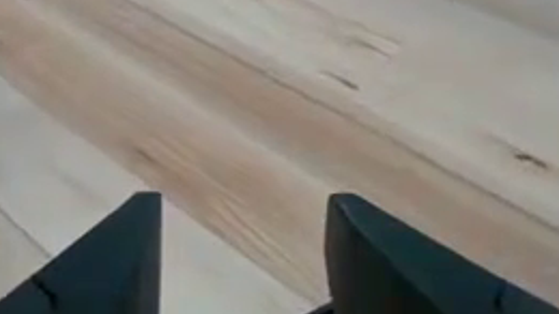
* **viewer distance to the spot at pixel (450, 117):** 28.6 cm
* **lens-to-spot at pixel (302, 233) distance:** 24.5 cm
* **camera-nearest of the spot at pixel (422, 63) and the spot at pixel (87, 284):** The spot at pixel (87, 284)
* **depth reading for the spot at pixel (226, 287):** 22.9 cm
* **viewer distance to the spot at pixel (190, 138):** 27.3 cm
